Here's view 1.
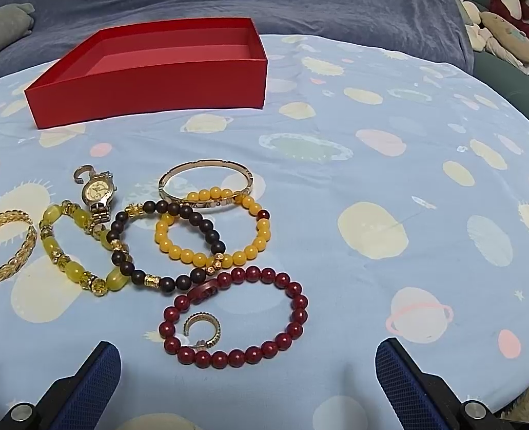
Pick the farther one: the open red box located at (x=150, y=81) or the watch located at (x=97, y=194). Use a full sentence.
In terms of distance to the camera, between the open red box located at (x=150, y=81) and the watch located at (x=97, y=194) the larger belongs to the open red box.
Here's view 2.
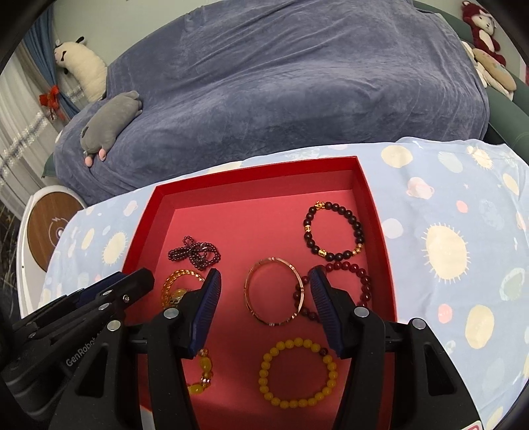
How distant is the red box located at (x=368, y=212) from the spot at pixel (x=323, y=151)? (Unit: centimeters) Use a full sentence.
The spot at pixel (x=323, y=151) and the red box located at (x=368, y=212) sit about 14.4 cm from each other.
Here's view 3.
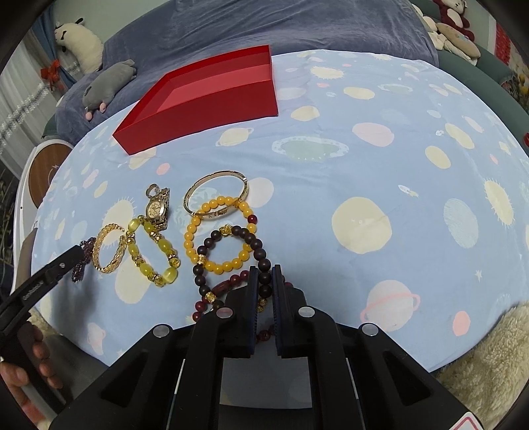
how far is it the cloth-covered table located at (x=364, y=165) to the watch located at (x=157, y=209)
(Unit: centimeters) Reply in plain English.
Straight-line distance, the cloth-covered table located at (x=364, y=165) to the watch located at (x=157, y=209): 19.3 cm.
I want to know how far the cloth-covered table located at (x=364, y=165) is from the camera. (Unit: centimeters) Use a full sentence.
The picture puts the cloth-covered table located at (x=364, y=165) at a depth of 16.4 cm.
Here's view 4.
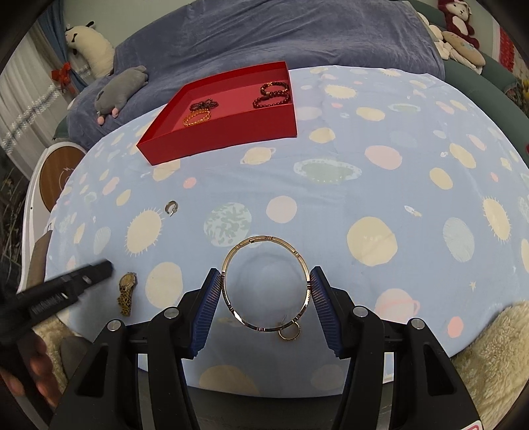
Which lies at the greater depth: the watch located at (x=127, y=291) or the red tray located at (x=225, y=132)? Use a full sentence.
Checking the watch located at (x=127, y=291) against the red tray located at (x=225, y=132), the farther from the camera turns out to be the red tray.
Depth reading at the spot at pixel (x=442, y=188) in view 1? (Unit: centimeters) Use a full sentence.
The camera sees the spot at pixel (x=442, y=188) in view 1 at a depth of 23.3 cm.
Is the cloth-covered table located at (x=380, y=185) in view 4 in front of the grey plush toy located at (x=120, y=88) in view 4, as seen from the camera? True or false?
True
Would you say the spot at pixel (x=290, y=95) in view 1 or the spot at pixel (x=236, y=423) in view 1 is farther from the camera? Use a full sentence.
Of the spot at pixel (x=290, y=95) in view 1 and the spot at pixel (x=236, y=423) in view 1, the one with the larger depth is the spot at pixel (x=290, y=95) in view 1.
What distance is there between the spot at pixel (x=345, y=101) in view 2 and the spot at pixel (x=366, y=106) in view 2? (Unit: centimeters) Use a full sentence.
Measured point to point, the spot at pixel (x=345, y=101) in view 2 and the spot at pixel (x=366, y=106) in view 2 are 7.7 cm apart.
